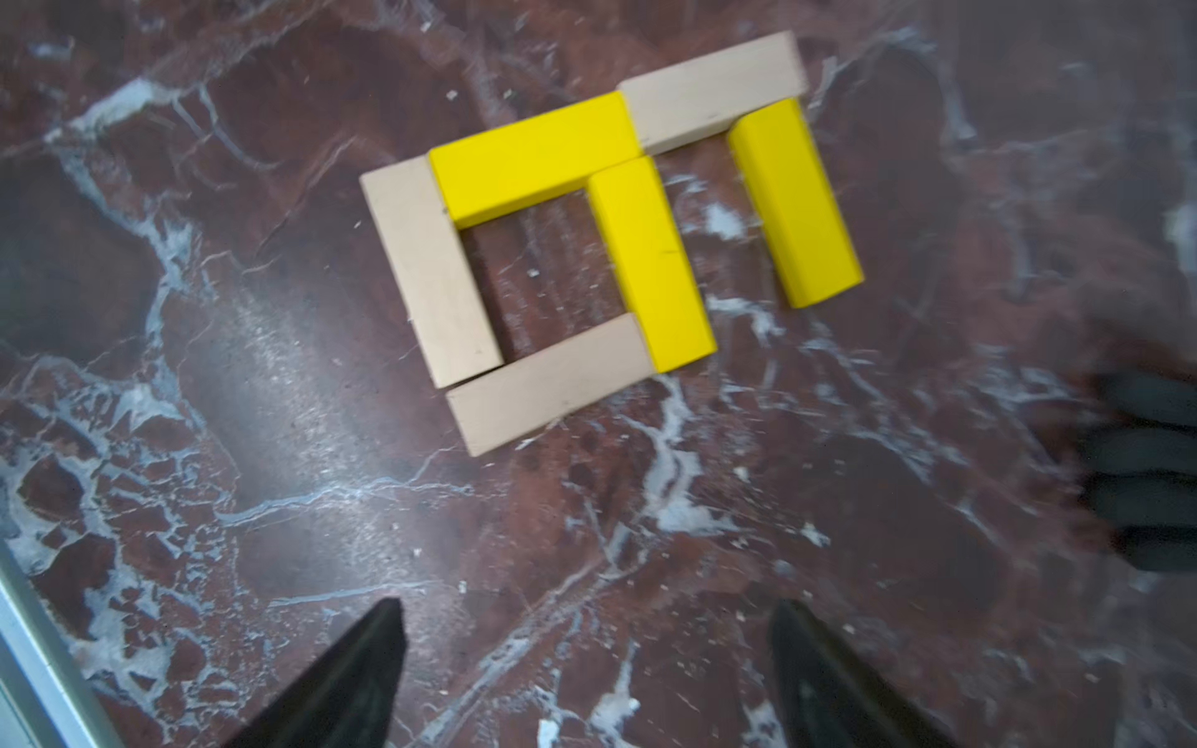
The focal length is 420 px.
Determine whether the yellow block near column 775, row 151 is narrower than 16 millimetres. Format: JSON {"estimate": false}
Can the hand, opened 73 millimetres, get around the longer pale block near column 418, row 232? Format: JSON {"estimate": true}
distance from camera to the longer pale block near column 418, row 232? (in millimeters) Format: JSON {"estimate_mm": 180}
